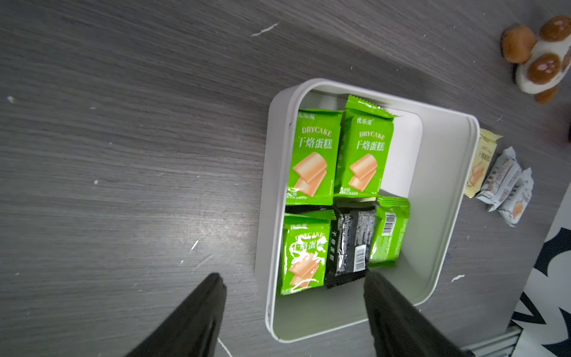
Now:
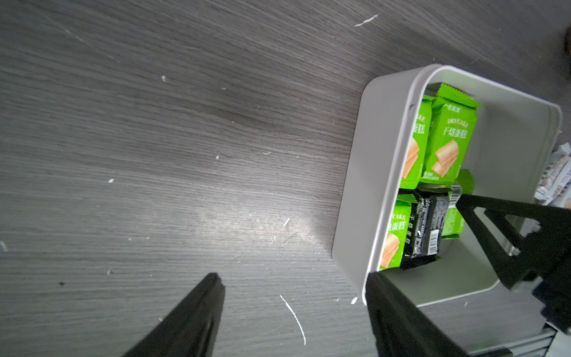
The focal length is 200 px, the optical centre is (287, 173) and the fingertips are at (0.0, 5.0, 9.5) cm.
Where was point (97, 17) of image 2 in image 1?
out of view
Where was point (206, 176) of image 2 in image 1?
[84, 203]
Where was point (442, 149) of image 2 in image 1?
[357, 163]
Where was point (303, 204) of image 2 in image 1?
[213, 225]
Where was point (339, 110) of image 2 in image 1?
[244, 125]
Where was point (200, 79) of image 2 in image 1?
[60, 98]
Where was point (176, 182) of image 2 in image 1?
[45, 211]
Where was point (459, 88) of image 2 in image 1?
[370, 99]
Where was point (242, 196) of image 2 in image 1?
[134, 222]
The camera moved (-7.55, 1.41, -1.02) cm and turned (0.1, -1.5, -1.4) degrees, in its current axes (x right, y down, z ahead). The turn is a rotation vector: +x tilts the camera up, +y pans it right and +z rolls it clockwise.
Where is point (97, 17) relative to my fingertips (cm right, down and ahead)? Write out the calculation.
Match in image 1: out of view, so can't triangulate
Depth by eye ≈ 11.3 cm
Right of the camera ≈ -10.8 cm
Down from the camera ≈ -8.3 cm
From the fingertips = (right, down, depth) - fingertips = (-10.8, -8.3, 11.3) - (0.0, 5.0, 9.5) = (-10.8, -13.3, 1.8) cm
Is that point where the fingertips would close? no
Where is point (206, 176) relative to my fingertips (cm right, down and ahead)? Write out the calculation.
Match in image 1: (84, 203)
Lens distortion: small
Corrected for the turn = (84, 203) rotated by (-0.1, 1.5, 1.4) degrees = (94, 198)
Shift in x = 94 - 206 = -112 px
Pixels from centre = 94 - 287 = -193 px
Depth = (focal length × move right - pixels from centre × move ahead) / shift = (200 × (-7.55) - (-193) × (-1.02)) / (-112) = (-1510 - 196.86) / (-112) = -1706.86 / (-112) = 15.2 cm
Right of the camera = (x - centre x) × depth / focal length = (206 - 287) × 15.2 / 200 = -6.2 cm
Down from the camera = (y - centre y) × depth / focal length = (176 - 173) × 15.2 / 200 = 0.2 cm
From the fingertips = (right, down, depth) - fingertips = (-6.2, 0.2, 15.2) - (0.0, 5.0, 9.5) = (-6.2, -4.8, 5.7) cm
Is that point where the fingertips would close? no
